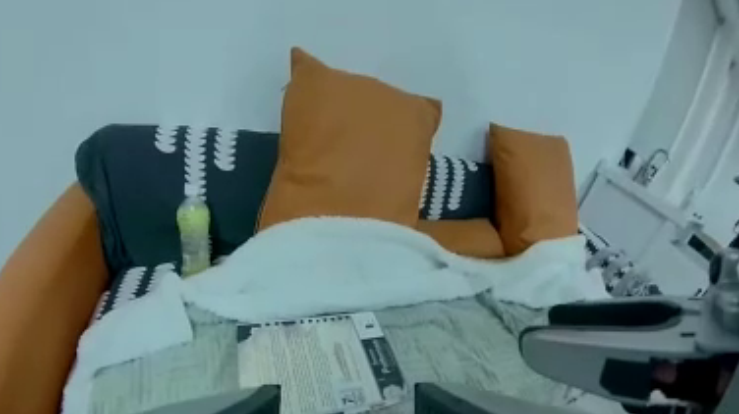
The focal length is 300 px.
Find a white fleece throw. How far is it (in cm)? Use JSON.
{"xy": [301, 267], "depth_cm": 53.5}
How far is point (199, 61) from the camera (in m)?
0.538
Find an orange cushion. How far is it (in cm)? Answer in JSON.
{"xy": [354, 142], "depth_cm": 55.7}
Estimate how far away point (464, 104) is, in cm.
80.0
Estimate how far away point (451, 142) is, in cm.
85.6
